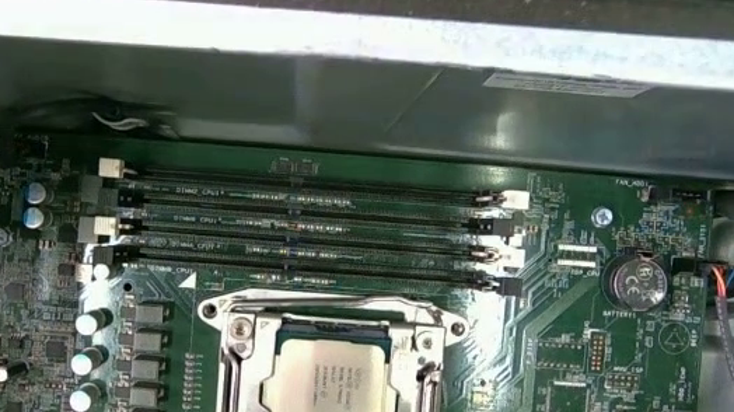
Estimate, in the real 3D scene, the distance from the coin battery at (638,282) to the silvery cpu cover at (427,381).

8.7 cm

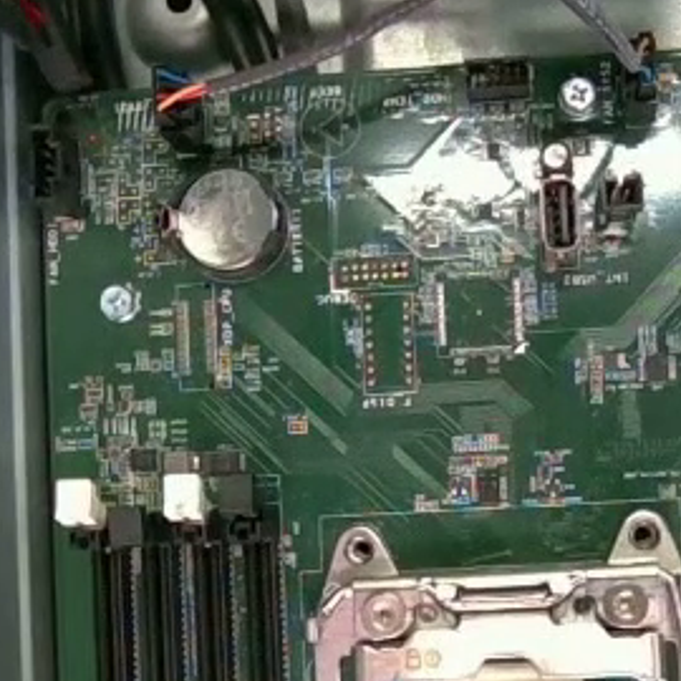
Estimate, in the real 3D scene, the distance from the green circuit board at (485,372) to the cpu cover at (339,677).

6.6 cm

